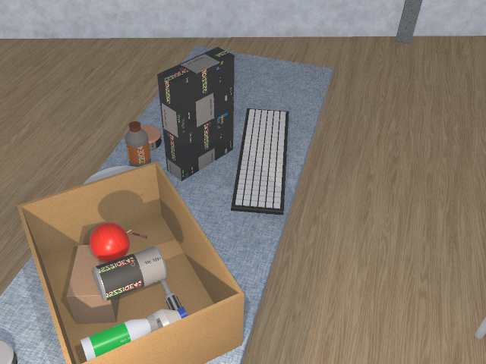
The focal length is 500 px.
> how much deeper in the frame is the box at <197, 111> than the can at <130, 273>
[meters]
0.3 metres
> how much deeper in the frame is the point at <467, 301> than the bottle at <137, 145>
[meters]
0.5 metres
> how much deeper in the frame is the point at <277, 58> than the point at <154, 204>
[meters]
2.0 metres
> how much deeper in the frame is the point at <266, 54> than the point at <111, 201>
[meters]
2.1 metres
> how far apart the box at <197, 111> and the point at <467, 301>
[meters]
1.3 metres
